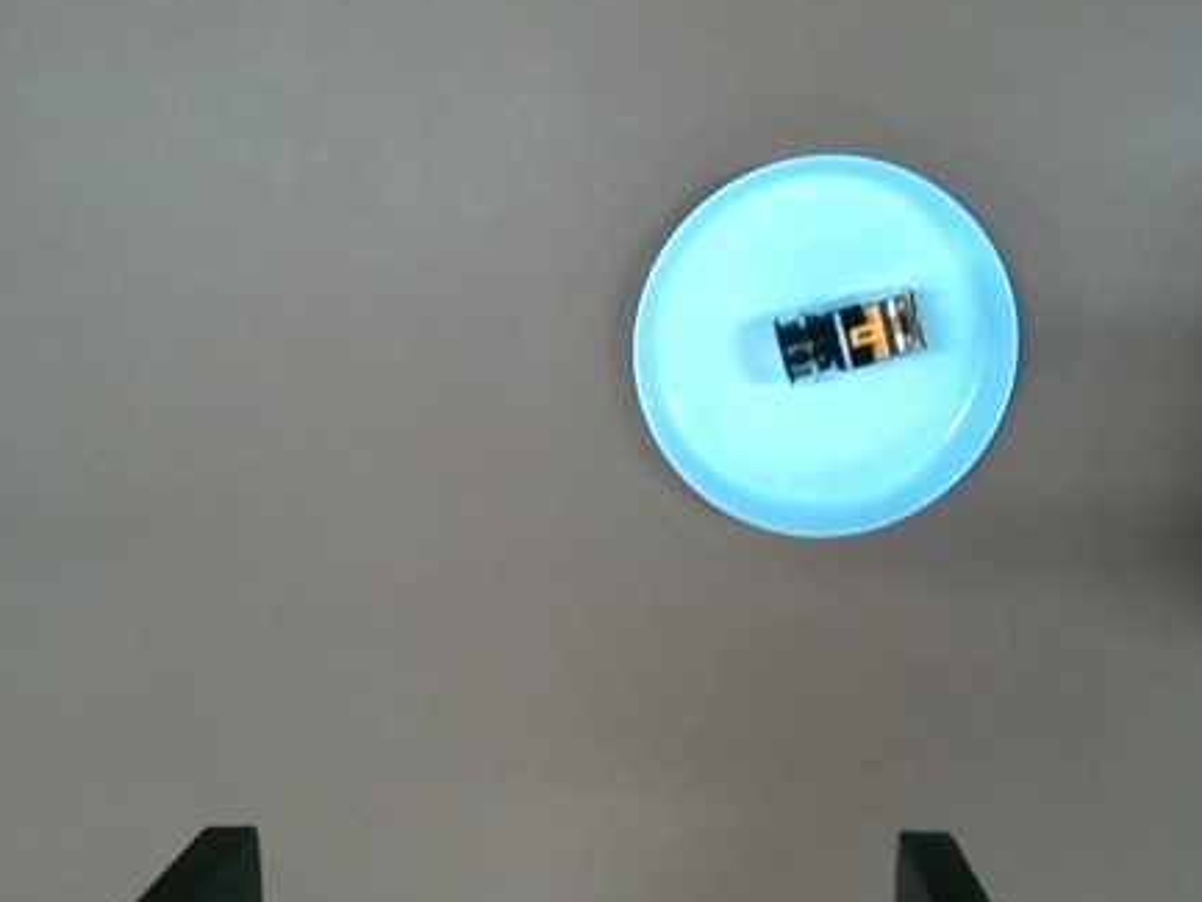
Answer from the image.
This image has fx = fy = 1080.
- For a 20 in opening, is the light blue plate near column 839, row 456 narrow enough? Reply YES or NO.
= YES.
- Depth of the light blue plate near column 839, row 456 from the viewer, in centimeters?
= 55.0
